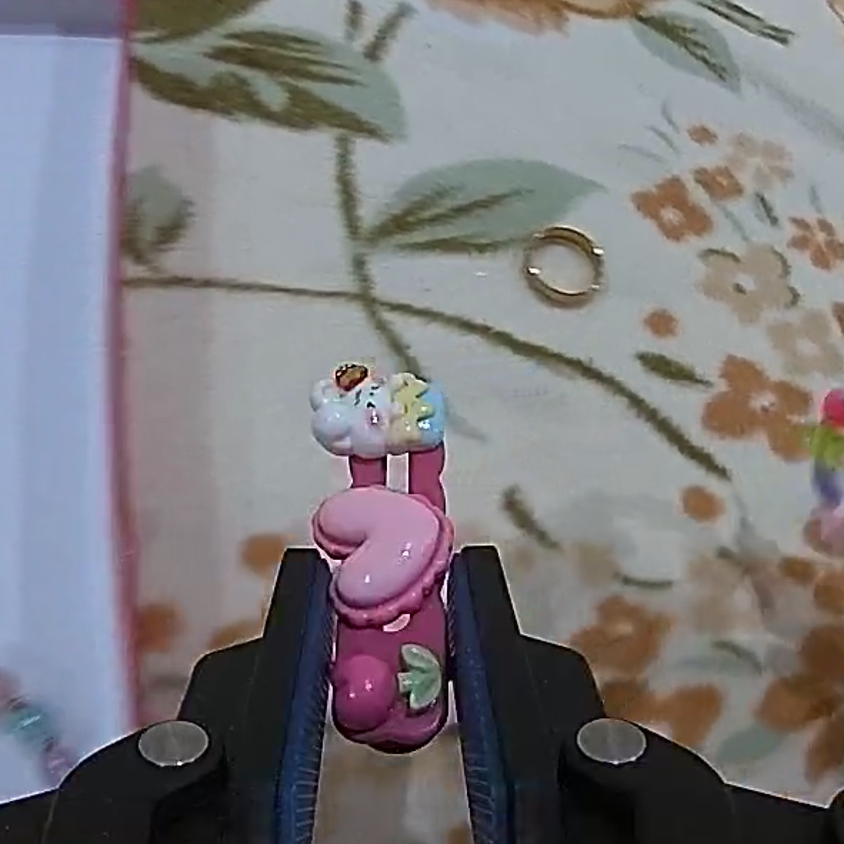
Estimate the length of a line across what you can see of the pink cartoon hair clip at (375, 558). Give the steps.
Actual size ≈ 1.7 cm
Endpoints: (329, 558), (453, 558)
Size in pixels = 453 − 329 = 124 px
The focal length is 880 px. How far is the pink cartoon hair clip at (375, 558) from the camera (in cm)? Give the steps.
Distance from the camera = focal length × actual size ÷ size in pixels = 880 × 1.7 ÷ 124 = 12.1 cm
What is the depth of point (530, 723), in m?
0.083
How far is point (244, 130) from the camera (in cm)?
25.0
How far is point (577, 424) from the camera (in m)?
0.218
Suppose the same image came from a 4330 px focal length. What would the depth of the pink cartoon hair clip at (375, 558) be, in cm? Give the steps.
Distance from the camera = focal length × actual size ÷ size in pixels = 4330 × 1.7 ÷ 124 = 59.4 cm
